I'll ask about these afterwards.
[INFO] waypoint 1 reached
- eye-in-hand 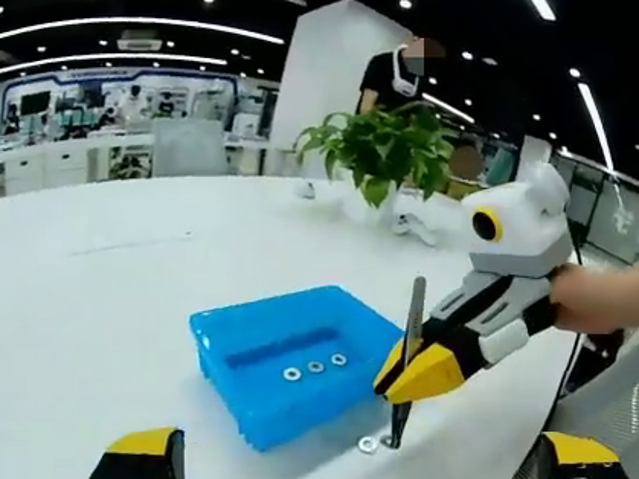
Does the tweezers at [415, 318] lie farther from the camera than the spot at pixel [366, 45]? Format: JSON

{"estimate": false}

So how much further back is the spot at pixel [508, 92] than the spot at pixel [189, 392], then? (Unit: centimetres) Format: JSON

{"estimate_cm": 378.1}

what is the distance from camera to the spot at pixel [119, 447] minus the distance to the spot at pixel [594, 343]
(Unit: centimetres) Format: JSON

{"estimate_cm": -63.2}

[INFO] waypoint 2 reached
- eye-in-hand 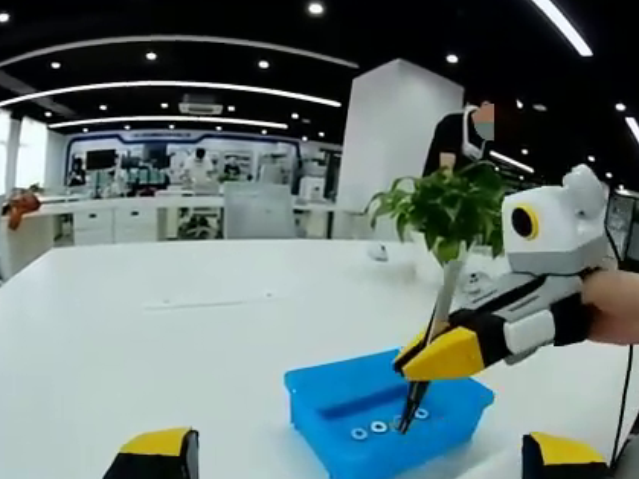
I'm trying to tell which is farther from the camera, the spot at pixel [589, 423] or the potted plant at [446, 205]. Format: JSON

{"estimate": "potted plant at [446, 205]"}

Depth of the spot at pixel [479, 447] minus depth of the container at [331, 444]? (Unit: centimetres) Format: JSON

{"estimate_cm": 4.1}

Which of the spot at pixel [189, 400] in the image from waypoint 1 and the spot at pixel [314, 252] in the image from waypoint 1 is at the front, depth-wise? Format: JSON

{"estimate": "spot at pixel [189, 400] in the image from waypoint 1"}

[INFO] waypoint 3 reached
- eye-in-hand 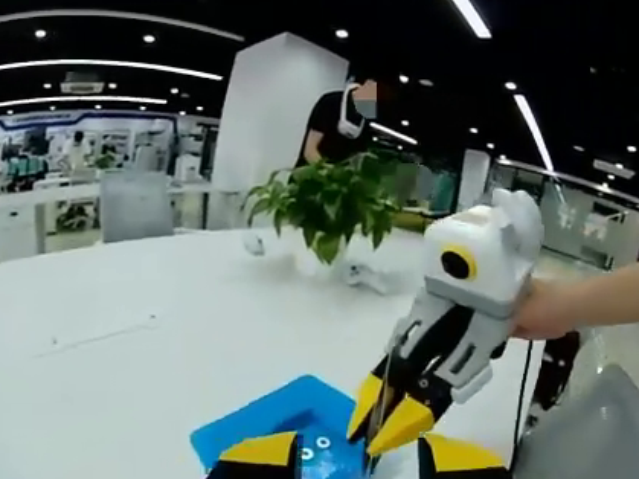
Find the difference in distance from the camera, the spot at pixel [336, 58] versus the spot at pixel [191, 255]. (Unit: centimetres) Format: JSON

{"estimate_cm": 239.7}

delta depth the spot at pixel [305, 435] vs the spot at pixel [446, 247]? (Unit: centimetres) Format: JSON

{"estimate_cm": 11.5}

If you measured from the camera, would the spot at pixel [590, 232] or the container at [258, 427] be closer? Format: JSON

{"estimate": "container at [258, 427]"}

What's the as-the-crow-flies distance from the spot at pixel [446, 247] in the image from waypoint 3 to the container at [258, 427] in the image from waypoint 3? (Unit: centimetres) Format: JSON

{"estimate_cm": 26.1}

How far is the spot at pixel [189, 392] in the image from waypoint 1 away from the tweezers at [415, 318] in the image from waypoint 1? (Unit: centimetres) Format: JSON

{"estimate_cm": 19.3}

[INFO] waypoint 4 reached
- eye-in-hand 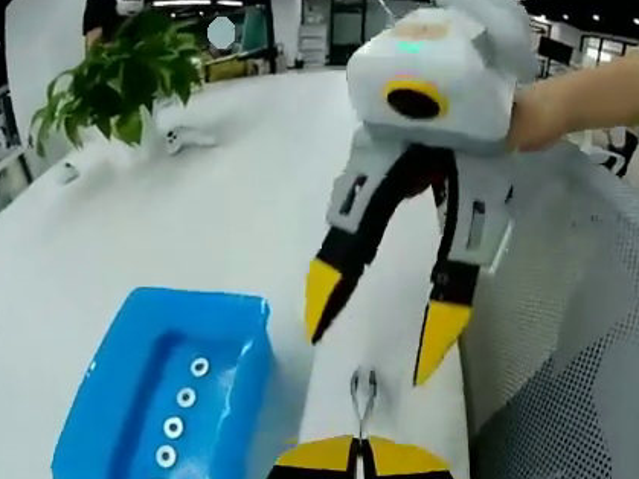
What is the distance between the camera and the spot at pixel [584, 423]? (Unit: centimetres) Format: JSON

{"estimate_cm": 12.4}

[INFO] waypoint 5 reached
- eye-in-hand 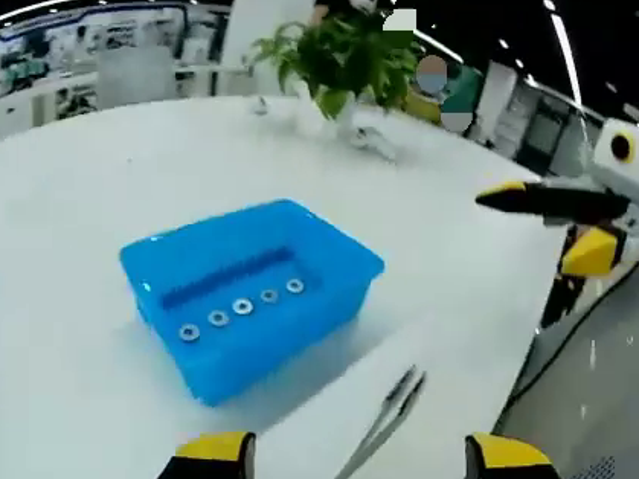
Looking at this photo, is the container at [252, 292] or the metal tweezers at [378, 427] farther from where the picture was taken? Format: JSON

{"estimate": "container"}

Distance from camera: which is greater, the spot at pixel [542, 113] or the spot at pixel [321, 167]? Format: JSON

{"estimate": "spot at pixel [542, 113]"}

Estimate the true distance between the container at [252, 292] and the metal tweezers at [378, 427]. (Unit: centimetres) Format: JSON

{"estimate_cm": 14.6}

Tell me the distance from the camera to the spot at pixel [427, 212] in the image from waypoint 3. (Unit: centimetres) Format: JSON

{"estimate_cm": 181.2}

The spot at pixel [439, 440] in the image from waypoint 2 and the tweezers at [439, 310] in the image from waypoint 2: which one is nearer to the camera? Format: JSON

{"estimate": "tweezers at [439, 310] in the image from waypoint 2"}

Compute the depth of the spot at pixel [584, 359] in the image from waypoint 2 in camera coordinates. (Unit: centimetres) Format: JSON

{"estimate_cm": 39.2}

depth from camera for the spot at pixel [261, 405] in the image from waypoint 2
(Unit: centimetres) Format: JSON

{"estimate_cm": 29.4}

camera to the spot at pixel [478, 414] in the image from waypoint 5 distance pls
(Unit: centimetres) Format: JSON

{"estimate_cm": 19.3}

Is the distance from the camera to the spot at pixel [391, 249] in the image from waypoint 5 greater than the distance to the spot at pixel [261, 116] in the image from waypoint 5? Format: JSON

{"estimate": false}

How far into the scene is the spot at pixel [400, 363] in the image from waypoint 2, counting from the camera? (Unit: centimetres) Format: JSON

{"estimate_cm": 18.9}

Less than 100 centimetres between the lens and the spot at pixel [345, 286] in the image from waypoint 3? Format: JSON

{"estimate": true}

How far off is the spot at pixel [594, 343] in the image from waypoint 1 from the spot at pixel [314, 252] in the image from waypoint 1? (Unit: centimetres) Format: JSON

{"estimate_cm": 92.4}

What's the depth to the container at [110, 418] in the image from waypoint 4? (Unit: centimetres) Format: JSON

{"estimate_cm": 16.7}

